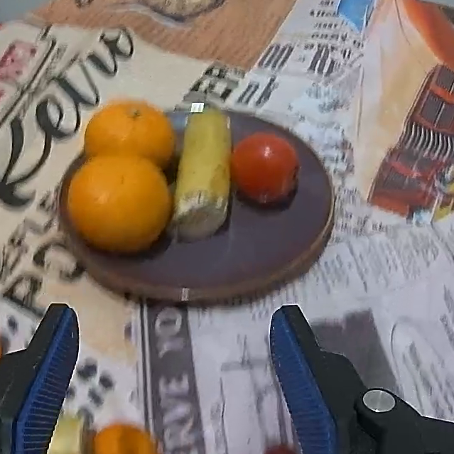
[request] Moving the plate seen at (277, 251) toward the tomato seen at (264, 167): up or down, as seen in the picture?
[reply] Up.
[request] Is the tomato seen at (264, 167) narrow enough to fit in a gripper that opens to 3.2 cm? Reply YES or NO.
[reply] NO.
